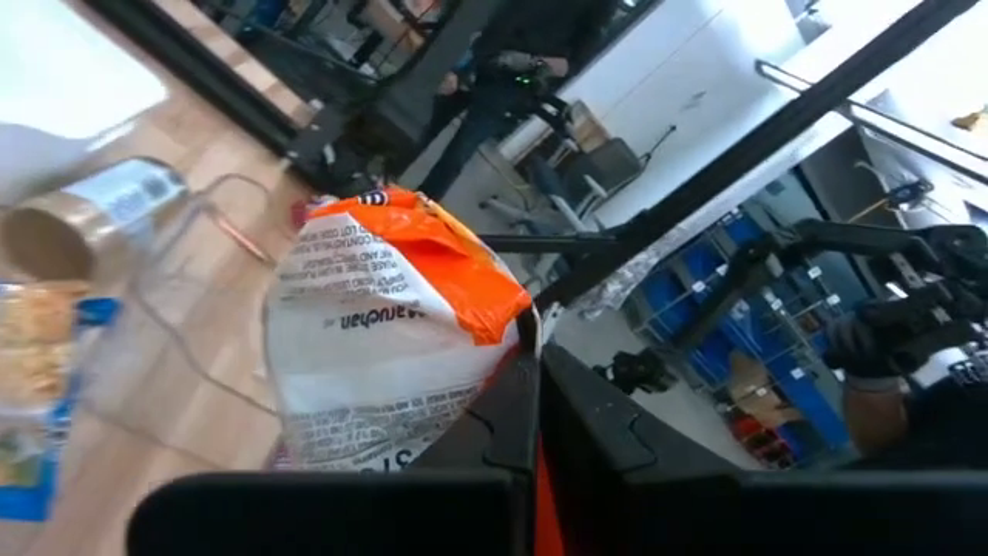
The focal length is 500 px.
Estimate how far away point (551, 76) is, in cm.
190.7
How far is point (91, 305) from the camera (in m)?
0.283
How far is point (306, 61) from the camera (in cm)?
258.6
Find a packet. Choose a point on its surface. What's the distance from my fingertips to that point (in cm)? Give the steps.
Where the fingertips would meet: pixel (543, 370), depth ≈ 11.0 cm
Packet: pixel (392, 334), depth ≈ 11.0 cm
Forward = object depth - fingertip depth = 11.0 - 11.0 = 0.0 cm
Right of the fingertips ≈ -3.3 cm
Down from the fingertips ≈ -0.8 cm
Total distance = √(forward² + right² + down²) = √(0.0² + (-3.3)² + (-0.8)²) = 3.4 cm
